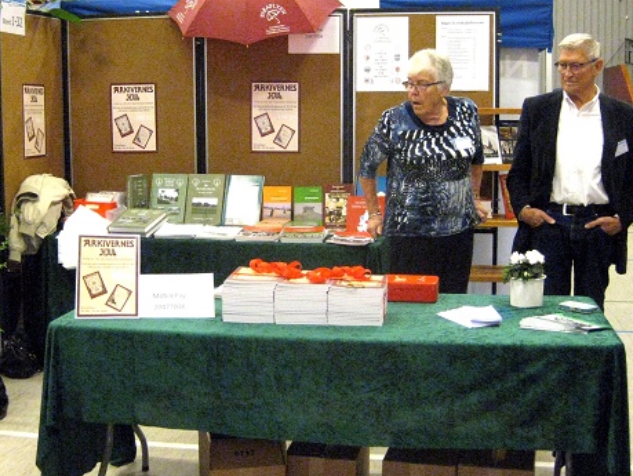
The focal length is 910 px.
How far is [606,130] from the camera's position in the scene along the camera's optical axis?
3.18m

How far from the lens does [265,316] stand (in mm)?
2559

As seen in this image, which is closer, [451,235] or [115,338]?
[115,338]

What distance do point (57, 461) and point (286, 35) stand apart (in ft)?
8.19

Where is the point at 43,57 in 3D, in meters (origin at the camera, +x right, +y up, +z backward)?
(-1.39, 0.92, -4.56)

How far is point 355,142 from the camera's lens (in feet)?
14.9

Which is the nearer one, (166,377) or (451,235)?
(166,377)

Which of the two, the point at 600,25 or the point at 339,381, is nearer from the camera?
the point at 339,381

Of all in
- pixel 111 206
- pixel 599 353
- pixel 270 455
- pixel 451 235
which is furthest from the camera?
pixel 111 206

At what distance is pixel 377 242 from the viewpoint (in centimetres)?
383

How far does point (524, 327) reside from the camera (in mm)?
2501

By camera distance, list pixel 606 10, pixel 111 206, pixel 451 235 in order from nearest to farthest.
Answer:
pixel 451 235 → pixel 111 206 → pixel 606 10

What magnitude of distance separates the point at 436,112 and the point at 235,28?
4.49ft

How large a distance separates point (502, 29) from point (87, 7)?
219 centimetres

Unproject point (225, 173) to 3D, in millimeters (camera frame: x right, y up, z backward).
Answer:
(-468, 333, -4669)

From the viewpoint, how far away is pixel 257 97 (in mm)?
4561

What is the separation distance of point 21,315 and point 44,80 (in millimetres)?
1191

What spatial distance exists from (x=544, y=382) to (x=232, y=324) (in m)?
0.84

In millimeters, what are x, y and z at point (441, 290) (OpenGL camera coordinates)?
(479, -199, -3514)

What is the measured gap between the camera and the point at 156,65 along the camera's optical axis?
15.2 feet

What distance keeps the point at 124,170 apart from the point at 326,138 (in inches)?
43.0

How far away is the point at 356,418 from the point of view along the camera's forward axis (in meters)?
2.46

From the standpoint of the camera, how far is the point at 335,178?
461 centimetres
